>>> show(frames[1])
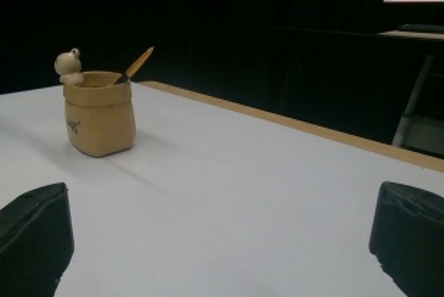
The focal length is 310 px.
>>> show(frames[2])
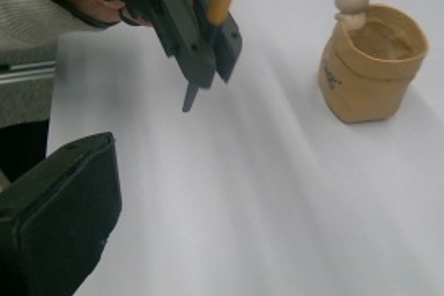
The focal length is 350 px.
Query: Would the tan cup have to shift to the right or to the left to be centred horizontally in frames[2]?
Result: left
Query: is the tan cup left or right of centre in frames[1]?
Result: left
